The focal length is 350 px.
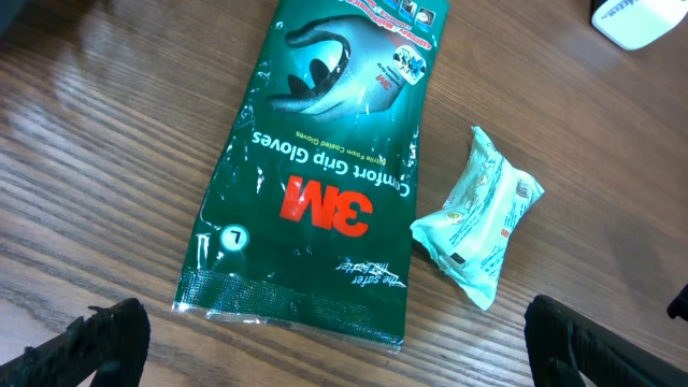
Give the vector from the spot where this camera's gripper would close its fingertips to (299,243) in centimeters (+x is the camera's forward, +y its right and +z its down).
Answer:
(11.8, -2.7, -0.4)

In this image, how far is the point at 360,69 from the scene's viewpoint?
0.838 feet

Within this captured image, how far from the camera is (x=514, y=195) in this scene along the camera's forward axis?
9.95 inches

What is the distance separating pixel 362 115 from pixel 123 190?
0.158 m

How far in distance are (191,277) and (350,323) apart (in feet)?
0.319

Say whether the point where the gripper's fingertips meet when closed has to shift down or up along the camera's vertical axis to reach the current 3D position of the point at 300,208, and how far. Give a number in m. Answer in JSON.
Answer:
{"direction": "up", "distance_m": 0.025}

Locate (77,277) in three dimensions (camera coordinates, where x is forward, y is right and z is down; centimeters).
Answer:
(18.0, -13.9, 4.4)

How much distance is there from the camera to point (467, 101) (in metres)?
0.317

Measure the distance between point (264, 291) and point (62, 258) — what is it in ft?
0.346

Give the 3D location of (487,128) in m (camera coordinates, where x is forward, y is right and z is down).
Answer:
(0.319, 0.131, -0.060)

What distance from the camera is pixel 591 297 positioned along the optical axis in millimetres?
317

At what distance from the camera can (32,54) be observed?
19.6 cm

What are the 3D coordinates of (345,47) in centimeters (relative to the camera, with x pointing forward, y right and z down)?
(25.5, 0.1, -10.7)

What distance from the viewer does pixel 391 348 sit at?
23.4cm

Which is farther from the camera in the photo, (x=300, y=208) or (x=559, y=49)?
(x=559, y=49)

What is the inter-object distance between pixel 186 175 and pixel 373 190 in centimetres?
11.9

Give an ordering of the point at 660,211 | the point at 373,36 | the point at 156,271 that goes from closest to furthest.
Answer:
the point at 156,271 → the point at 373,36 → the point at 660,211

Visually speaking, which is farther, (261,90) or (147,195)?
(261,90)

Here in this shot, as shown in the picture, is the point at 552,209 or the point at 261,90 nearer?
the point at 261,90

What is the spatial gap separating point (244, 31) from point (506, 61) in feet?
0.852

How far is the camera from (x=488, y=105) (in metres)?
0.327

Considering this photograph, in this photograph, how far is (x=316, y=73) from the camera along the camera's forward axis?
243 millimetres

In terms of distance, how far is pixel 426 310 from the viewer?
0.250 meters

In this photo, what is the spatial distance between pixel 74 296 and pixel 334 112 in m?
0.183

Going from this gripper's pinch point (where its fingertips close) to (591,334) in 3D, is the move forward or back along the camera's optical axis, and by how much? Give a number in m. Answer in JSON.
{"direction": "back", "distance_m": 0.027}

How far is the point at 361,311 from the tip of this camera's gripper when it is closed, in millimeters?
129

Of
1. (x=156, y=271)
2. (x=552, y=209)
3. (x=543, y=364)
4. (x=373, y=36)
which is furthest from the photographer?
(x=552, y=209)
